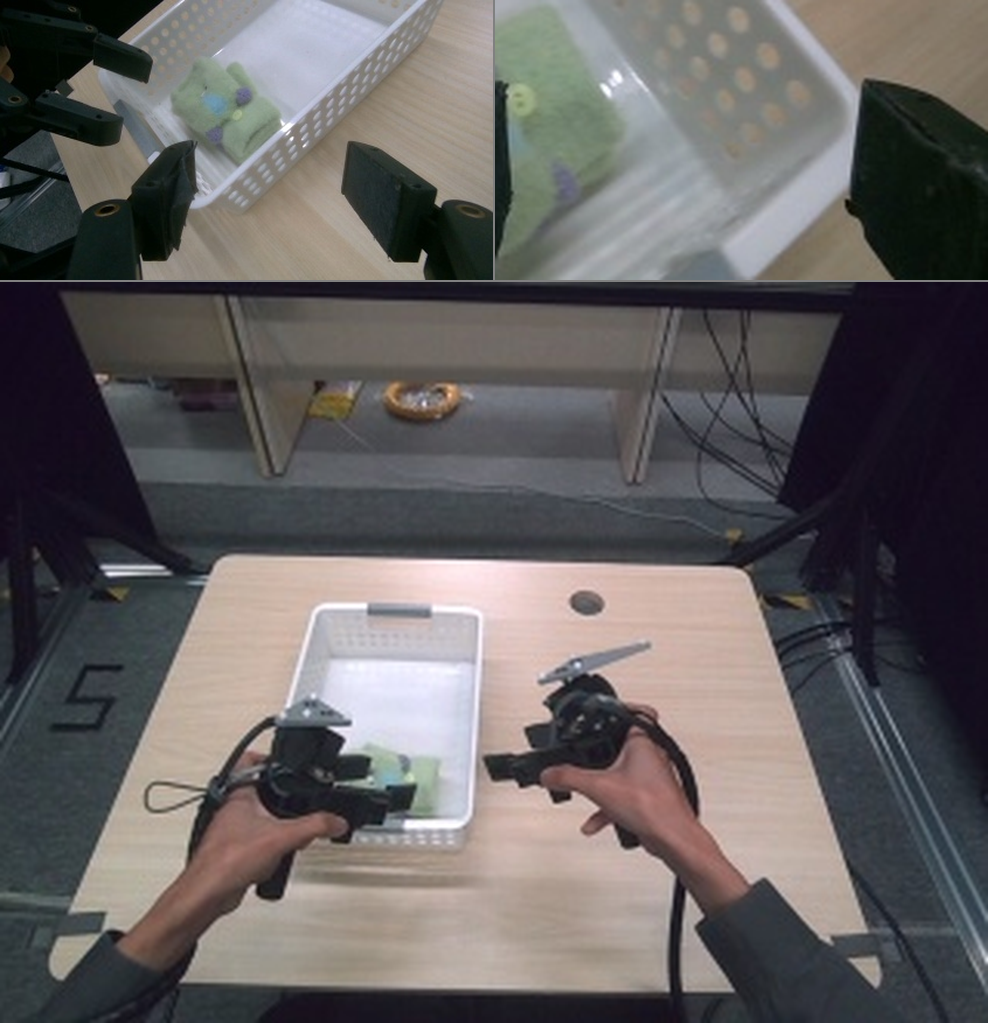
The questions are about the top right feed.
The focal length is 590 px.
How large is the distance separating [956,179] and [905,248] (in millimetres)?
16

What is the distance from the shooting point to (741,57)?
196 millimetres

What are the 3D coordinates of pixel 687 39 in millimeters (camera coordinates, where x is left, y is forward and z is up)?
(20, 210, 37)

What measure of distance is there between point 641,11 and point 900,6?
0.163m

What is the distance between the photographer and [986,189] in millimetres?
74

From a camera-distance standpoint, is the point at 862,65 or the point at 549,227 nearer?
the point at 549,227

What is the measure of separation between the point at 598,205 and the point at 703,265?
0.090 metres

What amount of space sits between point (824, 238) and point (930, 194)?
0.561 feet

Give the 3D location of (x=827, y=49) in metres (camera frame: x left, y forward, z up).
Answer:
(-0.041, 0.294, 0.044)

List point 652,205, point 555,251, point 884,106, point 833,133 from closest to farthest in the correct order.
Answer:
point 884,106 → point 833,133 → point 555,251 → point 652,205

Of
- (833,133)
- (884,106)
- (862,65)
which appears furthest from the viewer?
(862,65)

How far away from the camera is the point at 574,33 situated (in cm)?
23.8

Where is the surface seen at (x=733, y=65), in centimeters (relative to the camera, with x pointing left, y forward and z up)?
(0.3, 20.0, 2.5)

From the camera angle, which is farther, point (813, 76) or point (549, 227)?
point (549, 227)

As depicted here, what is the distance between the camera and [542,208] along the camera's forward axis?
0.166 m

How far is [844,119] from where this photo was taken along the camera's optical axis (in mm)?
174

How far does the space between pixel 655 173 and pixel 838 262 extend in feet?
0.269

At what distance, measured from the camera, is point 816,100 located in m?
0.181

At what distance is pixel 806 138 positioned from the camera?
19.1 centimetres

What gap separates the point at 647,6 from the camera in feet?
0.713

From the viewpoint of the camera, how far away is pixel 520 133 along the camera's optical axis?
0.174 m

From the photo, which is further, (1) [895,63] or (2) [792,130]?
(1) [895,63]
